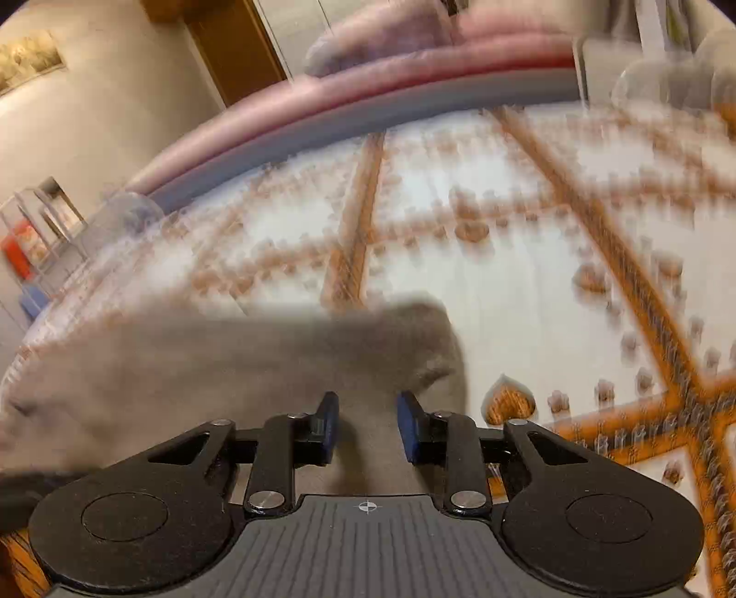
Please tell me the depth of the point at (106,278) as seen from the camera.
Around 20.3 in.

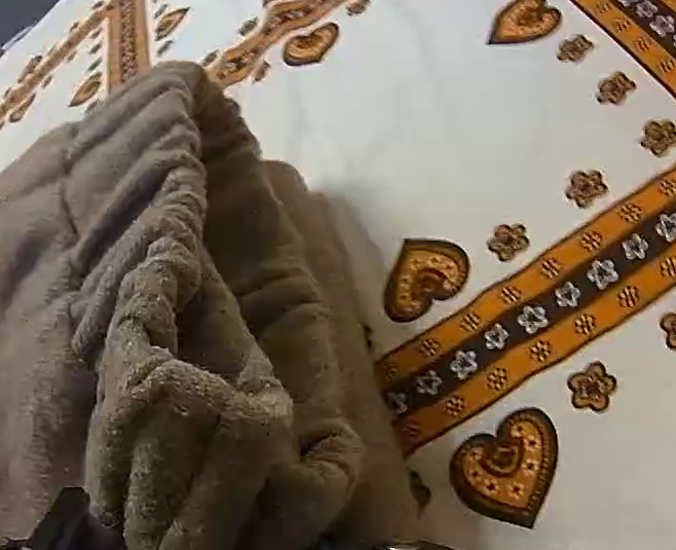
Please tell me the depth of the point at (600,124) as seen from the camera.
Around 7.8 in.

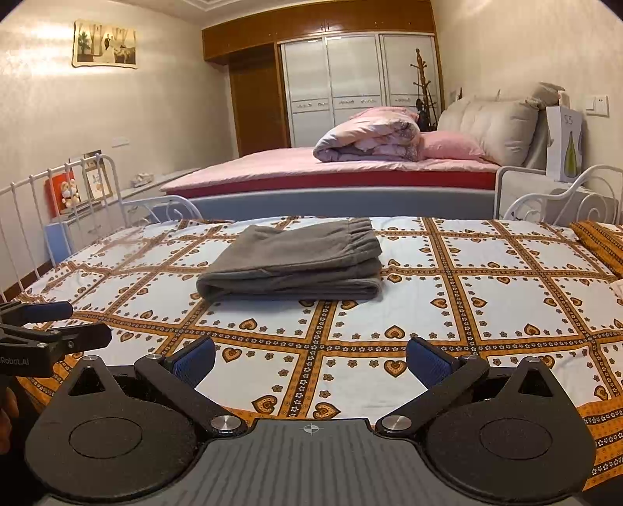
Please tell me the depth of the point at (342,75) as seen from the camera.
Around 130.0 in.

